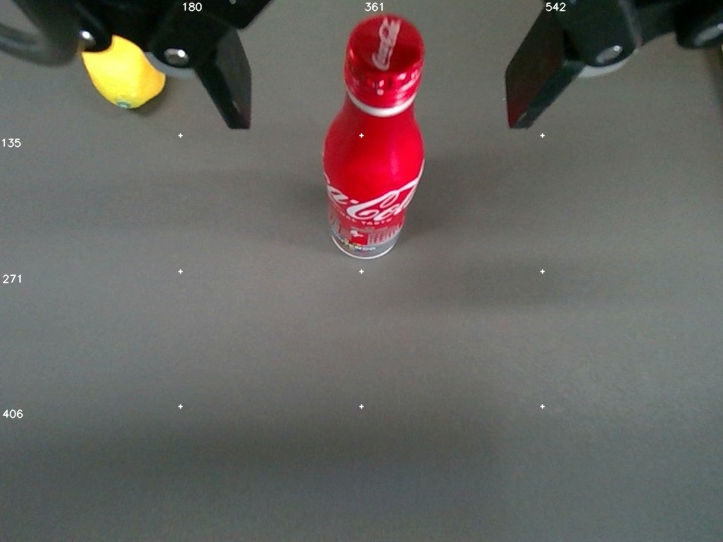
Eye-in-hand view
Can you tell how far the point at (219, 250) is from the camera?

30.9cm.

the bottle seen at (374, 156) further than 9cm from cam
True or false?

True.

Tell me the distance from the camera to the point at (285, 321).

29.7cm.

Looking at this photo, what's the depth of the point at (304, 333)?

29.5cm.

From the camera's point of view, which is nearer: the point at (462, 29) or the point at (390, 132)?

The point at (390, 132).

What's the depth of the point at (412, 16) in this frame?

35.6cm.

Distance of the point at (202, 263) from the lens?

30.7cm.

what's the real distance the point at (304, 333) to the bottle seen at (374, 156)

15.2cm.

